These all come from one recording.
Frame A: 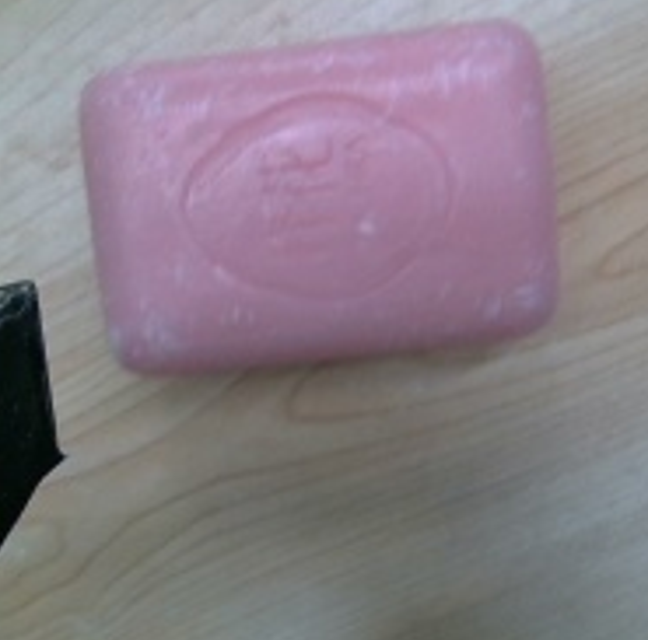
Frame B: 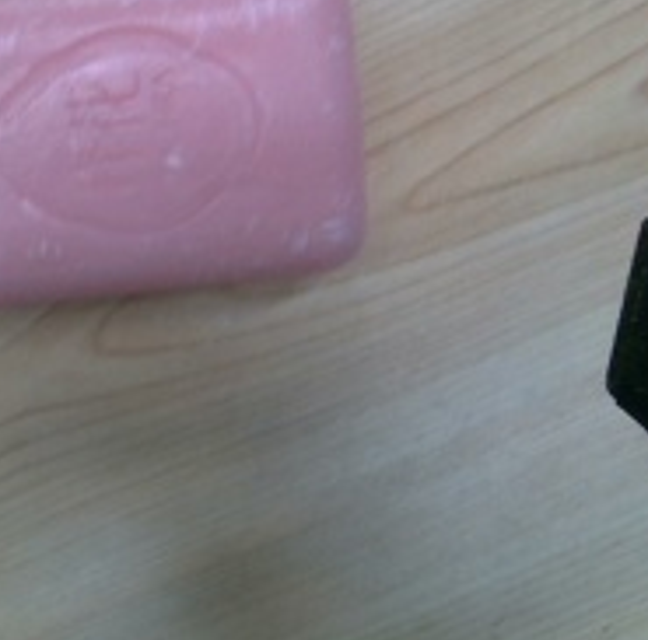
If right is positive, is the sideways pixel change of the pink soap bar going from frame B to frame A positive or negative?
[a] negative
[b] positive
b
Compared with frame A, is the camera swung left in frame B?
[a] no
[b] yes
a
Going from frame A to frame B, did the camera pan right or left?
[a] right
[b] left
a
